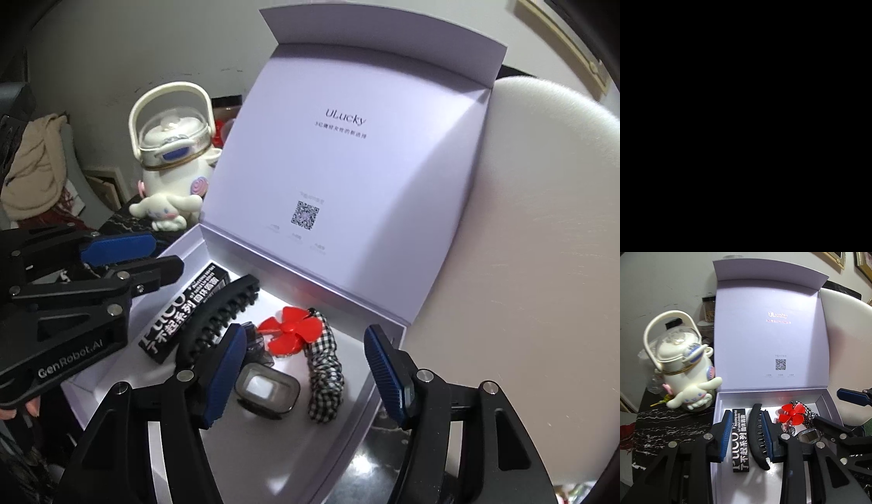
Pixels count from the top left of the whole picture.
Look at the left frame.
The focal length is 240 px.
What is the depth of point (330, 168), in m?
0.175
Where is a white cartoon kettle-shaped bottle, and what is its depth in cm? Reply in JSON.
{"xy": [175, 166], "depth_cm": 19.3}
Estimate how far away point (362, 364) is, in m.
0.200
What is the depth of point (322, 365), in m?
0.168
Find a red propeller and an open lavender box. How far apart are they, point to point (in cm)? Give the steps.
Red propeller: at (290, 329), depth ≈ 18.8 cm
Open lavender box: at (359, 258), depth ≈ 17.5 cm
Offset across the image ≈ 7.7 cm
Depth offset = 18.8 − 17.5 = 1.3 cm
Distance = √(offset across the image² + depth offset²) = √(7.7² + 1.3²) = 7.8 cm
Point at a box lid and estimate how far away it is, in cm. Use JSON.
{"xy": [348, 162], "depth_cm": 16.9}
